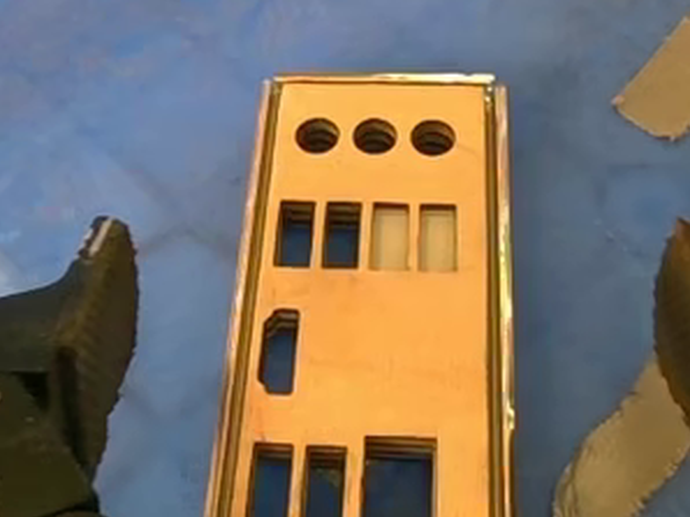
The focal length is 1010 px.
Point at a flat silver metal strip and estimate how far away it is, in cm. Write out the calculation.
Location: (364, 395)
Edge pixels: (225, 381), (512, 381)
Span in pixels = 512 - 225 = 287 px
Physical span ~ 5.1 cm
Depth = focal length * physical span / span in pixels = 1010 * 5.1 / 287 = 17.9 cm
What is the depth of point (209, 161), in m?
0.220
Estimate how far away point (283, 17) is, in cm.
24.3
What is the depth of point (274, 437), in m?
0.175
